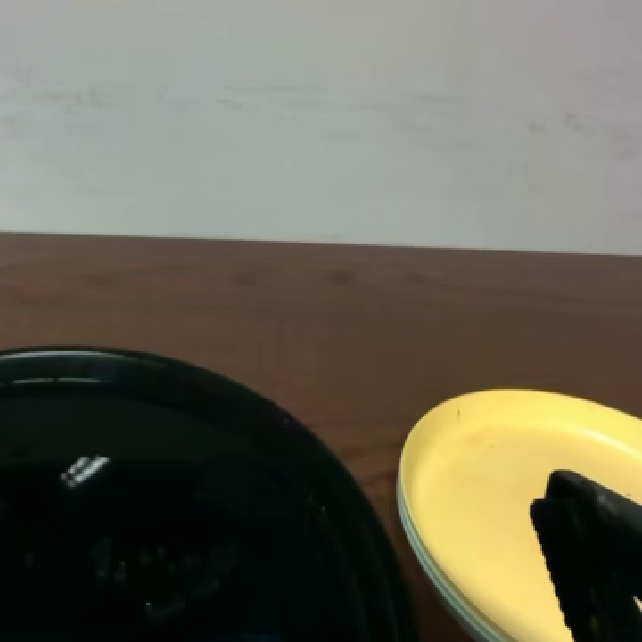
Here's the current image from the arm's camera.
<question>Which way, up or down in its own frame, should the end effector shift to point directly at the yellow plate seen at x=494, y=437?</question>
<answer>down</answer>
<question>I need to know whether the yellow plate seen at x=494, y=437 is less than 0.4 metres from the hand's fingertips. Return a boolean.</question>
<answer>true</answer>
